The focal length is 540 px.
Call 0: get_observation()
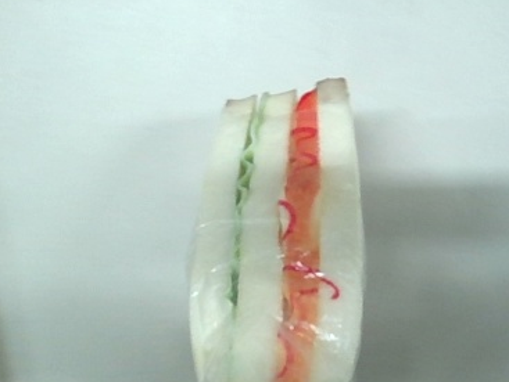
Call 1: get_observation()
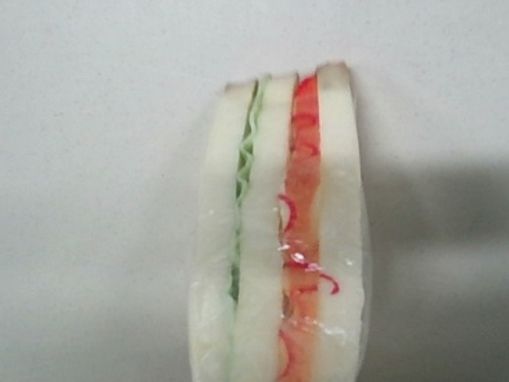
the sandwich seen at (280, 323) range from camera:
13 cm
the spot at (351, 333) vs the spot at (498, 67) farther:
the spot at (498, 67)
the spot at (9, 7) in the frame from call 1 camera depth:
22 cm
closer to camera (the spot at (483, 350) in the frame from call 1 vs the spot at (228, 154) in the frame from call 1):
the spot at (228, 154) in the frame from call 1
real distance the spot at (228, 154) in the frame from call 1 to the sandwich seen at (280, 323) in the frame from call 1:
6 cm
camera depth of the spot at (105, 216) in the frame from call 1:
23 cm
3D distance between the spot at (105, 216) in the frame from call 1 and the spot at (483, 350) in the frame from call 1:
16 cm
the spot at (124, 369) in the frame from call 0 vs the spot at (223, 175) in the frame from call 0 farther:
the spot at (124, 369) in the frame from call 0
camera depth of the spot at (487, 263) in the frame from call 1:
20 cm
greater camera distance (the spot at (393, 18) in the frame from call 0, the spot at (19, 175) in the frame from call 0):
the spot at (19, 175) in the frame from call 0
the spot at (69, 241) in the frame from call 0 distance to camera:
29 cm
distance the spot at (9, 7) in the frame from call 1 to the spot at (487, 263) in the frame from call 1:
20 cm
